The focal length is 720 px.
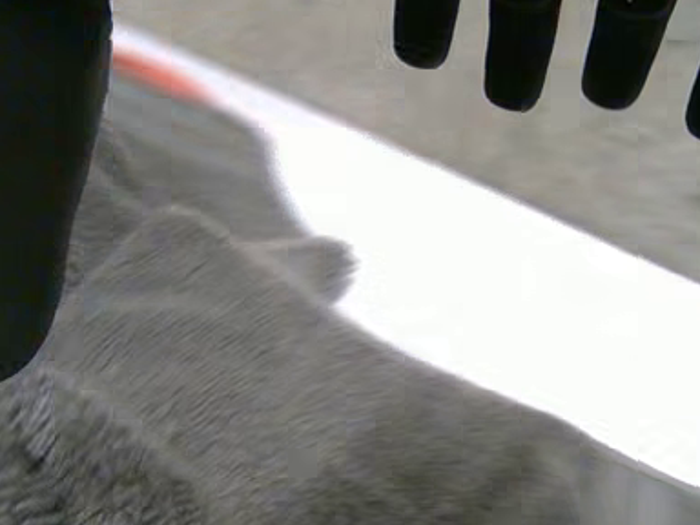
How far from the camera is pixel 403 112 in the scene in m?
0.70

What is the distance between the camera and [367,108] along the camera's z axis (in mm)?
724

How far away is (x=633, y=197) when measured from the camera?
1.982 feet

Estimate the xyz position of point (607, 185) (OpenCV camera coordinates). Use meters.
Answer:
(0.223, -0.067, 0.613)

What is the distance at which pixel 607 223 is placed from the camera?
2.034ft

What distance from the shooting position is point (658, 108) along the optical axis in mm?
577

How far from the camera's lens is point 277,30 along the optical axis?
0.76 metres

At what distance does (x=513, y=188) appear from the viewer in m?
0.66

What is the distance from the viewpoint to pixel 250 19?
773 millimetres

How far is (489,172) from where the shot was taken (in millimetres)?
671
